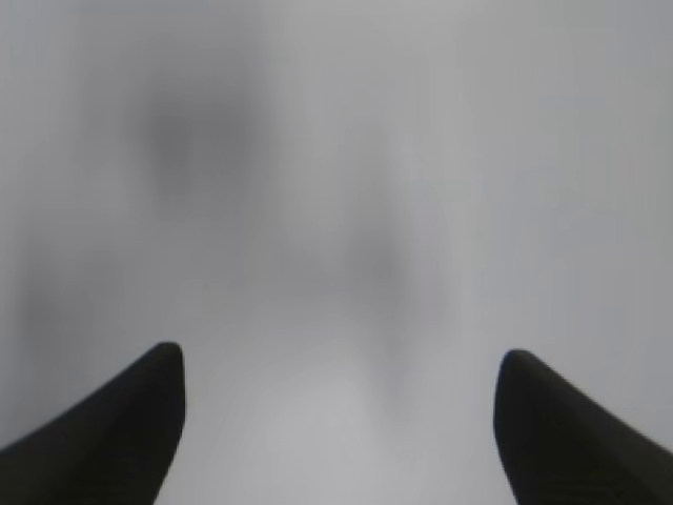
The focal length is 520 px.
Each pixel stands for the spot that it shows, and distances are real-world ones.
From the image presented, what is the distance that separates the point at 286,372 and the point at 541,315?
107mm

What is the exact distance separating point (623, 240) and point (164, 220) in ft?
0.63

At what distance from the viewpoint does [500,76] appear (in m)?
0.23

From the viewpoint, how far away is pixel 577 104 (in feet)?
0.75

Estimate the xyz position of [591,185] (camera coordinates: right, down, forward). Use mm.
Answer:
(110, -21, 224)

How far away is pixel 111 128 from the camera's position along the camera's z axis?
208 mm

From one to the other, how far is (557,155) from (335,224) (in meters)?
0.10

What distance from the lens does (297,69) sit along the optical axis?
21.8cm

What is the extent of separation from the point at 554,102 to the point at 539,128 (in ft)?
0.05

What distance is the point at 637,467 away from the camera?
0.235 ft

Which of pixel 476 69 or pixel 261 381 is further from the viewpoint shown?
pixel 476 69

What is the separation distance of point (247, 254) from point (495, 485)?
0.14 metres

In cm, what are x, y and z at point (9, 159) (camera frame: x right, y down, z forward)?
(-12.7, -2.9, 20.3)

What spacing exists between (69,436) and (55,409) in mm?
140

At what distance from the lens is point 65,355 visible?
7.75 inches

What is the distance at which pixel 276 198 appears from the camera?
0.21 m

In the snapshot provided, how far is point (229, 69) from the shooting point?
0.707 ft

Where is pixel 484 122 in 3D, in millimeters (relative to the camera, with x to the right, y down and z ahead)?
(63, -48, 223)

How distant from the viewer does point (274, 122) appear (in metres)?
0.21
